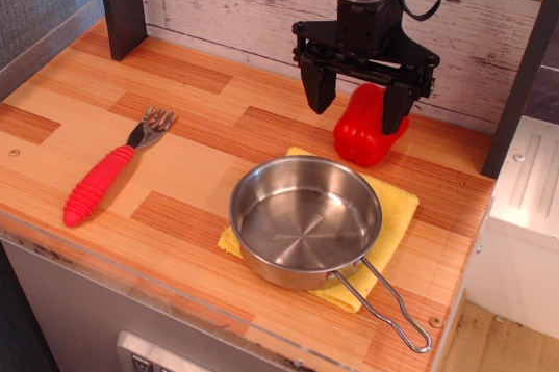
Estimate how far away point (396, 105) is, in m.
0.426
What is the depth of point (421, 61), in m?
0.404
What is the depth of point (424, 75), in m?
0.411
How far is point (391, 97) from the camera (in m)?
0.422
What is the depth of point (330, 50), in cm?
45.0
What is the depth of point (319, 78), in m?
0.448
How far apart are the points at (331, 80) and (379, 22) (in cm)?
8.6
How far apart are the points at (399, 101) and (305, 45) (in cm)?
7.9
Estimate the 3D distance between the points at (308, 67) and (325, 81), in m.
0.024
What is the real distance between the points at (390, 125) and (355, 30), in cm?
7.6
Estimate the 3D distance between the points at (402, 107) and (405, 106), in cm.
0.2
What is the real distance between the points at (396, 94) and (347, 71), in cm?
4.1
